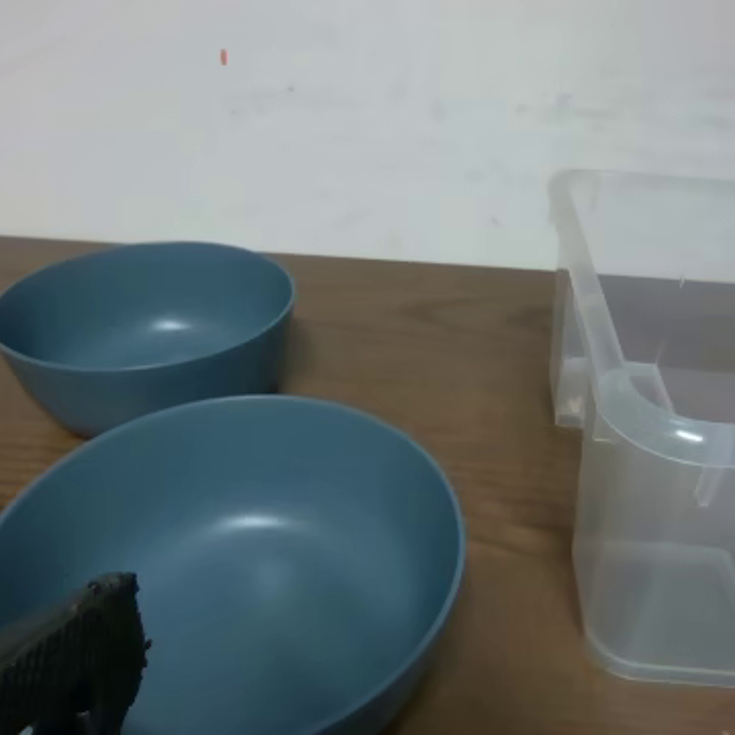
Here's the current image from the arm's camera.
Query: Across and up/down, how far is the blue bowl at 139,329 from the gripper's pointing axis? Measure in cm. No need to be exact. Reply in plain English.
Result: Aligning the claw with the blue bowl at 139,329 in the gripper's frame takes 21cm to the left and 11cm down.
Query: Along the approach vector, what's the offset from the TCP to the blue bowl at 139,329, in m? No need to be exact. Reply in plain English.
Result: Depth-wise, along the approach, the blue bowl at 139,329 lies in front of the fingers by 0.35m.
